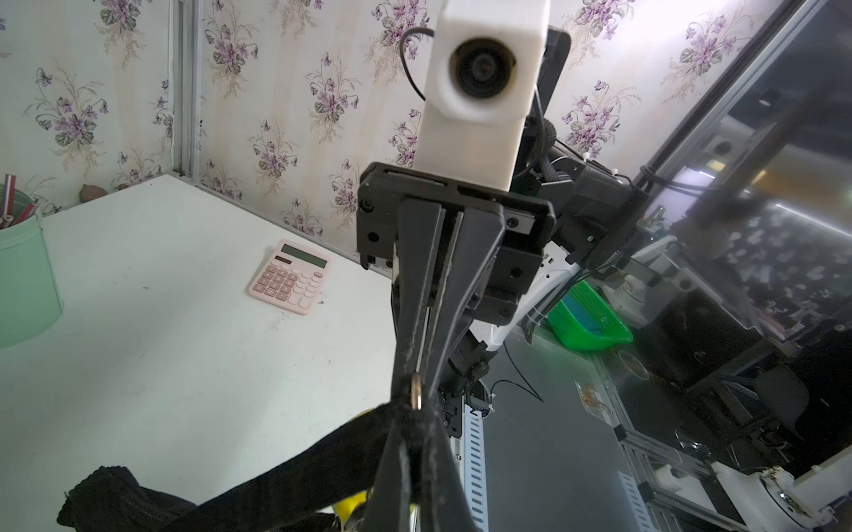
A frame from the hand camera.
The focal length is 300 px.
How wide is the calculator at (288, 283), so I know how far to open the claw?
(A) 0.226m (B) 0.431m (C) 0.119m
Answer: C
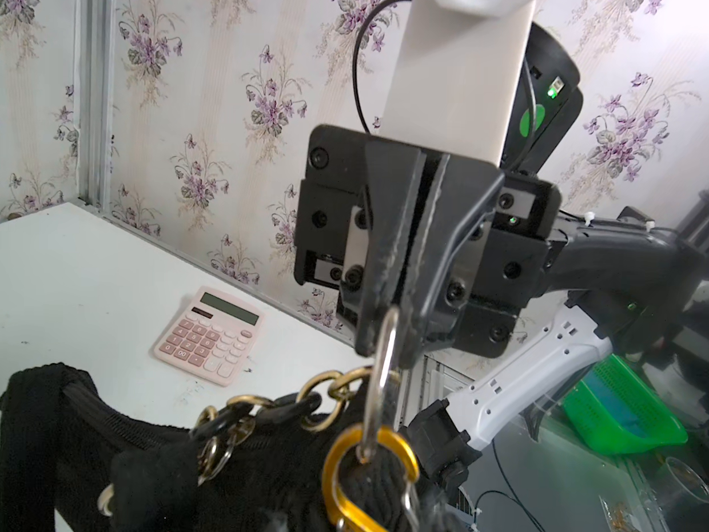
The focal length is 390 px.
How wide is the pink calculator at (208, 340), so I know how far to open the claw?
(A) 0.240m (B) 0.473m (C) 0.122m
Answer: C
